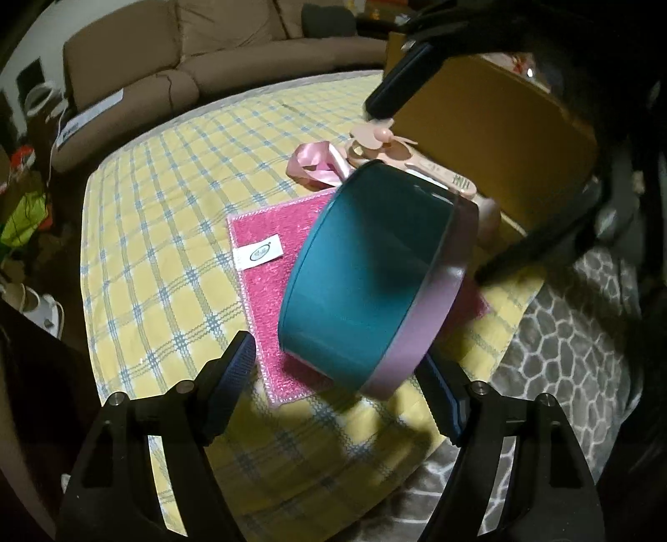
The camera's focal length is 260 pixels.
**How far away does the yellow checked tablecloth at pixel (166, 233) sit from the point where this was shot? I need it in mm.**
203 millimetres.

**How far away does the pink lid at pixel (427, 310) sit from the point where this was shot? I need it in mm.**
73 millimetres.

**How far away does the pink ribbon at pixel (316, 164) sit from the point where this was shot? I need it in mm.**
240 millimetres.

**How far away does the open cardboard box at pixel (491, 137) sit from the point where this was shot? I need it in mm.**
210 millimetres.

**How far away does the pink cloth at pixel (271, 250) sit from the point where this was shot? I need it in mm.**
193 millimetres.

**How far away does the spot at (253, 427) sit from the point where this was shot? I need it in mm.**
129 millimetres.

